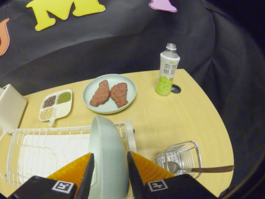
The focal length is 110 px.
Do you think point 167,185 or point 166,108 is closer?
point 167,185

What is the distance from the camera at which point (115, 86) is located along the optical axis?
434 mm

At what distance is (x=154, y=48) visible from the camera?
21.18 inches

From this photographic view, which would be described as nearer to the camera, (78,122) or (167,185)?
(167,185)

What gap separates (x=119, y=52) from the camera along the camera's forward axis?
0.520 meters

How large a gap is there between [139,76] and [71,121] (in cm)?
36.8

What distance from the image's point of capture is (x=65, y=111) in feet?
1.177

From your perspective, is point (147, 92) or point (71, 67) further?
point (71, 67)

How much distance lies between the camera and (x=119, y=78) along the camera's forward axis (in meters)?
0.472

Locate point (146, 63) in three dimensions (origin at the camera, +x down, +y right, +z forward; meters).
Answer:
(-0.231, 0.084, 0.602)

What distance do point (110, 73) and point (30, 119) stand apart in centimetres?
49.9

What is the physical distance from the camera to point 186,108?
37.8 centimetres

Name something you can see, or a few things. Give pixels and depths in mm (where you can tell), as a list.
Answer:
- green-and-white bottle (168, 70): 324 mm
- metal spoon (176, 168)
- pale green plate (108, 163): 90 mm
- wooden table (180, 120): 343 mm
- cream toaster (5, 108)
- white wire dish rack (40, 148)

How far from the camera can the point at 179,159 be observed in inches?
9.72

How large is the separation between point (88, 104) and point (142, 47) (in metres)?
0.416

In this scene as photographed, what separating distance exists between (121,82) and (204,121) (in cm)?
37.6

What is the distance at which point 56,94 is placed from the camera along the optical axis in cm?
43.1

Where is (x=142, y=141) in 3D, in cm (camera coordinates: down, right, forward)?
(13.5, 3.4, 29.5)
